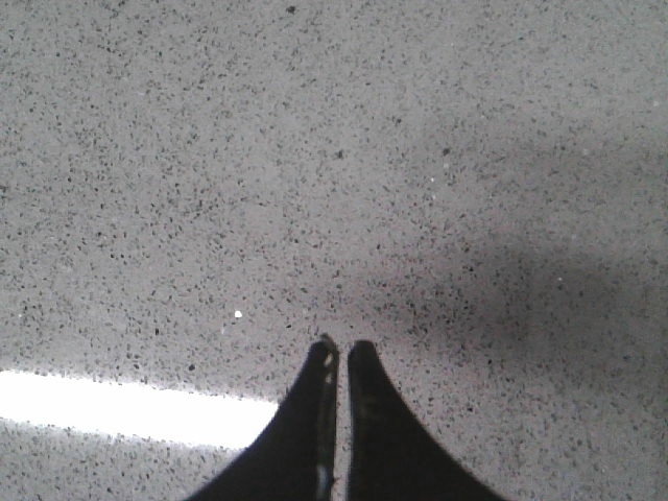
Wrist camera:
Q: Report the depth value at the surface at (342, 261).
A: 28.2 centimetres
Q: Find the real distance, not the image one, between the surface at (471, 297) and the surface at (342, 261).
A: 7.2 centimetres
Q: What is the distance between the camera and the surface at (521, 341)?
A: 27.3 centimetres
Q: What's the range from the camera to the surface at (534, 49)?
A: 29.6 centimetres
Q: Distance between the surface at (534, 49) and the surface at (614, 334) please
A: 16.4 centimetres
Q: How far is the surface at (471, 297) from where the picture was taken?
A: 27.7 centimetres
